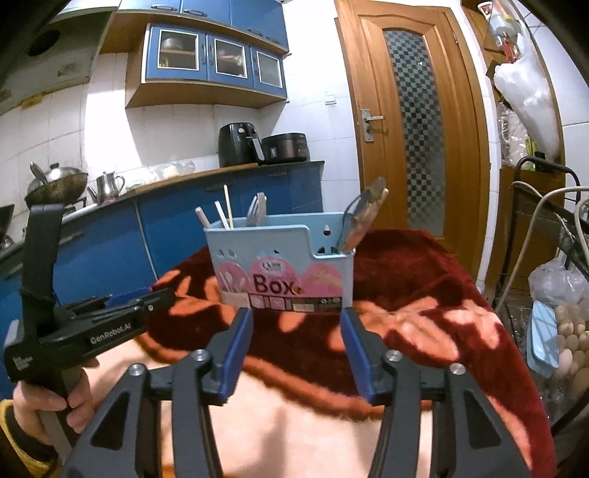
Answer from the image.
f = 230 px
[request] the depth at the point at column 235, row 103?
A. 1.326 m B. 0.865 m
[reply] A
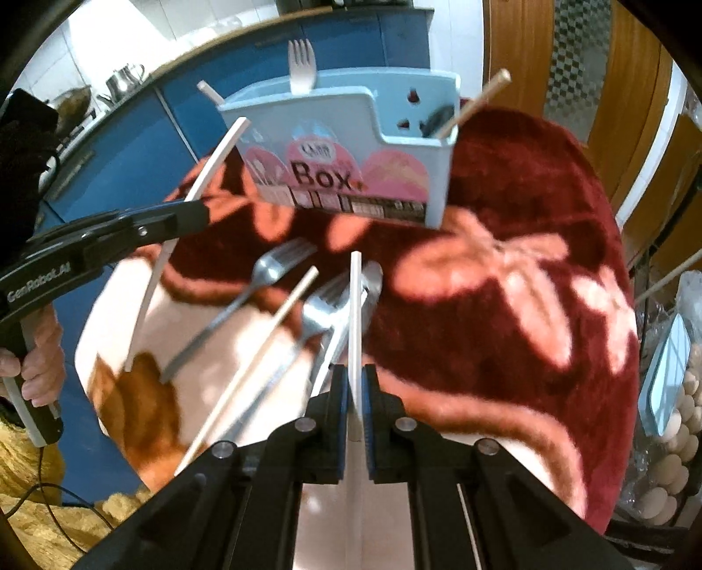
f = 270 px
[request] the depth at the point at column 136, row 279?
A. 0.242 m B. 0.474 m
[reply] A
